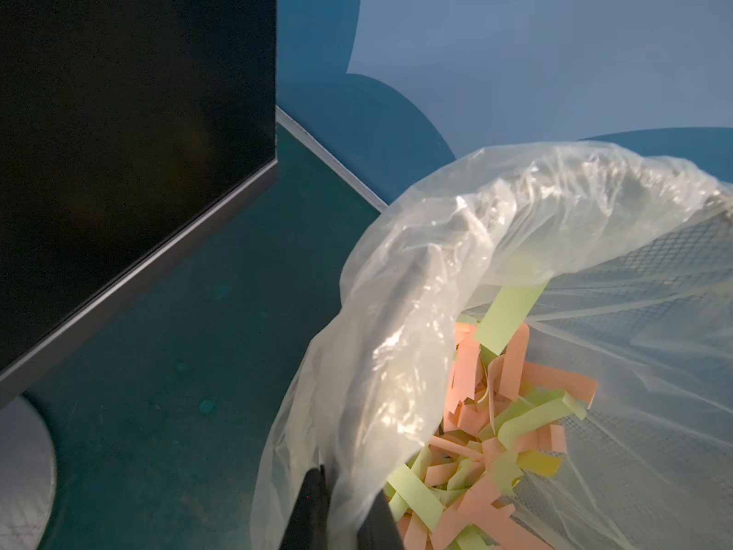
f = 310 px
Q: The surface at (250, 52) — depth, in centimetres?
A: Roughly 12.1 centimetres
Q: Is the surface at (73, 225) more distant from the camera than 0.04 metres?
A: Yes
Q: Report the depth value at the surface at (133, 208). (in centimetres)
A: Roughly 11.2 centimetres
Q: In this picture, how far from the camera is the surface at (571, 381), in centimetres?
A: Roughly 22.9 centimetres
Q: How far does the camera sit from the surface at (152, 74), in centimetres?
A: Roughly 9.3 centimetres
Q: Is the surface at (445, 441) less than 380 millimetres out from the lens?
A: Yes
